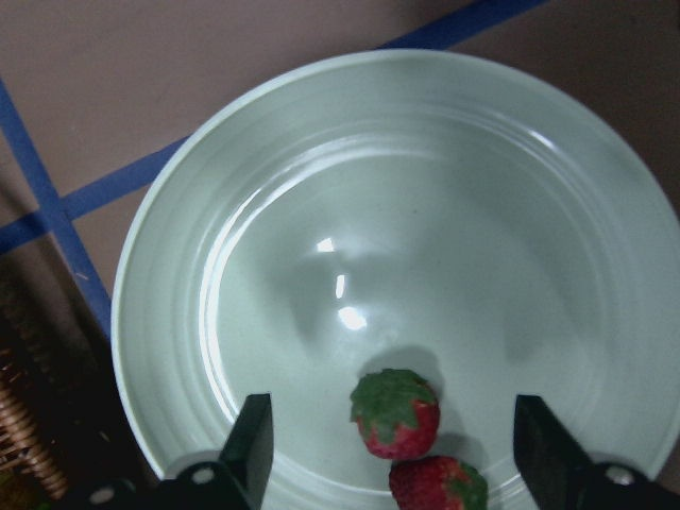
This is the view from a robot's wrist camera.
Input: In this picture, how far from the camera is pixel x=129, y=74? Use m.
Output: ~0.181 meters
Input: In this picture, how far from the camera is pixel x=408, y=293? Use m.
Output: ~0.187 meters
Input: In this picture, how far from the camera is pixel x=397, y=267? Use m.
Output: ~0.185 meters
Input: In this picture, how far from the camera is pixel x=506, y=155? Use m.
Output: ~0.169 meters
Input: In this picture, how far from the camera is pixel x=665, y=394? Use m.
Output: ~0.165 meters
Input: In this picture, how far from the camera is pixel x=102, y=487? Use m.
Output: ~0.099 meters
